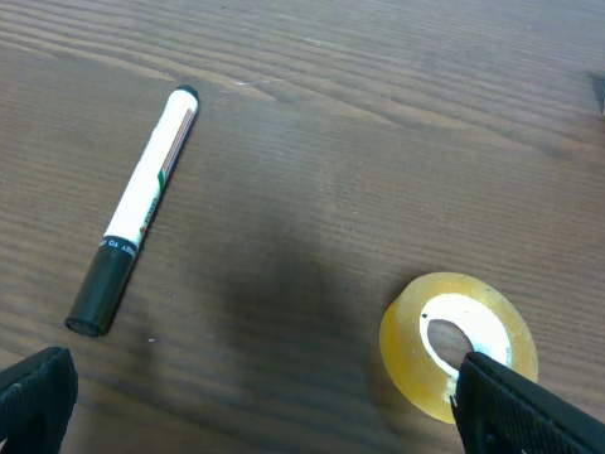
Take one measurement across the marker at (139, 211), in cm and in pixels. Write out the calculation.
Physical size: about 1.5 cm
Edge pixels: (120, 203), (152, 217)
Size in pixels = sqrt((152 - 120)^2 + (217 - 203)^2) = 35 px
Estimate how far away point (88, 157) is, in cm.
20.9
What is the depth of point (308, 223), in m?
0.20
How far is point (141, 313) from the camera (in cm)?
16.8
